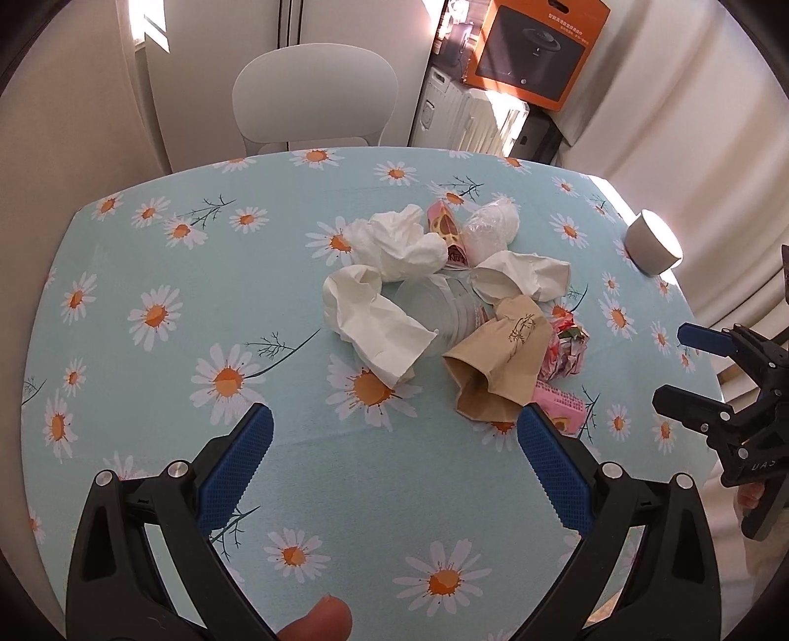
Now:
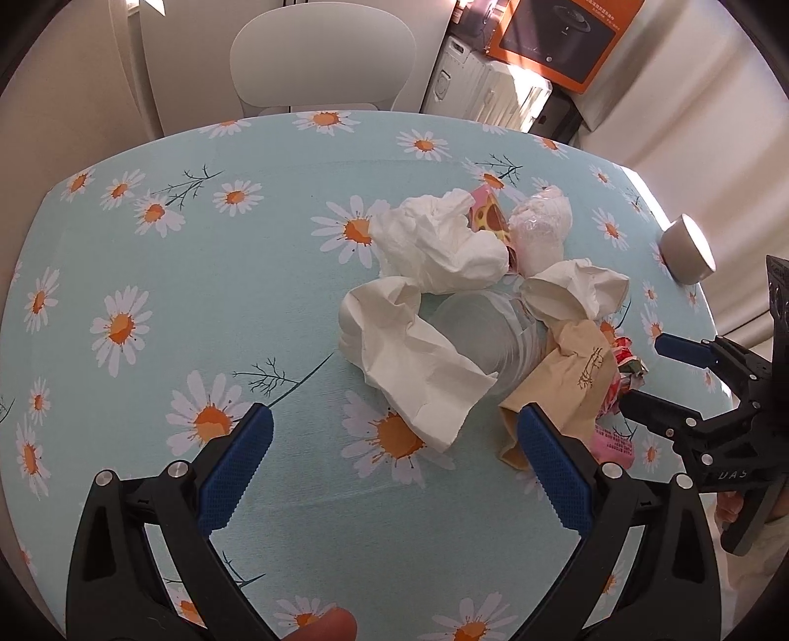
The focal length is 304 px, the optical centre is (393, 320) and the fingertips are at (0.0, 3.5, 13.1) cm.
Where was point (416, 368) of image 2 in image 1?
[377, 328]
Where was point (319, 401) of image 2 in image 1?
[309, 362]
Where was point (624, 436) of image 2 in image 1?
[577, 396]
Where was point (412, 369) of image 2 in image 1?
[375, 329]
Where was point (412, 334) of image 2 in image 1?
[374, 305]
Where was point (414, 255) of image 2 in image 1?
[375, 251]
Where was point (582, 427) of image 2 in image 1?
[523, 380]
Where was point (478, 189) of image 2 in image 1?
[435, 204]
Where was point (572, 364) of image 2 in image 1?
[503, 324]
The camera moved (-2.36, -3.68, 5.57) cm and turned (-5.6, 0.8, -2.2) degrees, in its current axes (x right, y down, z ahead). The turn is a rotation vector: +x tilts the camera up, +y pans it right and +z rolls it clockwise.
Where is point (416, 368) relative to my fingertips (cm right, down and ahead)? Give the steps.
Match in image 1: (377, 328)
Lens distortion: small
With the camera's turn undone = (377, 328) rotated by (5.6, -0.8, 2.2) degrees = (373, 298)
Parallax in y = 298 − 368 = -70 px
Pixels from centre = 298 − 320 = -22 px
Depth = (focal length × move down − pixels from centre × move ahead) ÷ parallax = (304 × (-3.68) − (-22) × 5.57) ÷ (-70) = (-1118.72 − (-122.54)) ÷ (-70) = -996.18 ÷ (-70) = 14.2 cm
Right of the camera = (x − centre x) × depth ÷ focal length = (416 − 393) × 14.2 ÷ 304 = 1.1 cm
Down from the camera = (y − centre y) × depth ÷ focal length = (368 − 320) × 14.2 ÷ 304 = 2.2 cm
From the fingertips = (right, down, depth) − fingertips = (1.1, 2.2, 14.2) − (0.0, 3.5, 13.1) = (1.1, -1.3, 1.1) cm
Between the fingers? maybe
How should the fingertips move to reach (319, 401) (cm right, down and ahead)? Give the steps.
Match in image 1: (309, 362)
Lens distortion: small
With the camera's turn undone = (309, 362) rotated by (5.6, -0.8, 2.2) degrees = (304, 329)
Parallax in y = 329 − 401 = -72 px
Pixels from centre = 329 − 320 = 9 px
Depth = (focal length × move down − pixels from centre × move ahead) ÷ parallax = (304 × (-3.68) − 9 × 5.57) ÷ (-72) = (-1118.72 − 50.13) ÷ (-72) = -1168.85 ÷ (-72) = 16.2 cm
Right of the camera ≈ -4.1 cm
Down from the camera ≈ 4.5 cm
From the fingertips = (right, down, depth) − fingertips = (-4.1, 4.5, 16.2) − (0.0, 3.5, 13.1) = (-4.1, 1.0, 3.1) cm
Between the fingers? no
